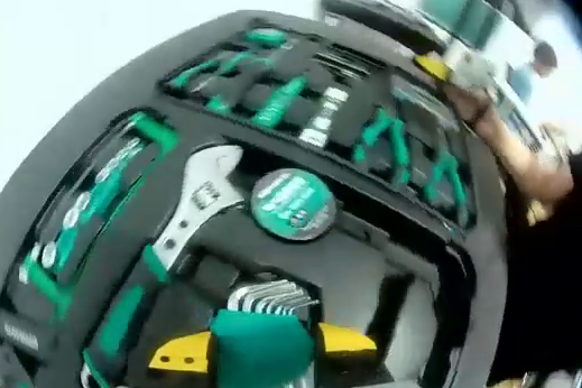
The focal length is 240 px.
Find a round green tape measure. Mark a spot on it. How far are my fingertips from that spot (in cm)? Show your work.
Where the fingertips would meet: pixel (253, 318), depth ~ 12.4 cm
Round green tape measure: pixel (292, 202), depth ~ 15.4 cm
Forward = object depth - fingertip depth = 15.4 - 12.4 = 3.0 cm
Right of the fingertips ~ 2.5 cm
Down from the fingertips ~ -6.6 cm
Straight-line distance = sqrt(forward**2 + right**2 + down**2) = sqrt(3.0**2 + 2.5**2 + (-6.6)**2) = 7.7 cm
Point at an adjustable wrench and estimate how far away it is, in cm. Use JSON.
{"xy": [210, 194], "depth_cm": 15.5}
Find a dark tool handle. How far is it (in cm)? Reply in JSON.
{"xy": [117, 333], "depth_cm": 11.4}
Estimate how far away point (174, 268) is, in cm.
13.5
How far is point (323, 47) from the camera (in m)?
0.28
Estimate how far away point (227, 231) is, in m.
0.14
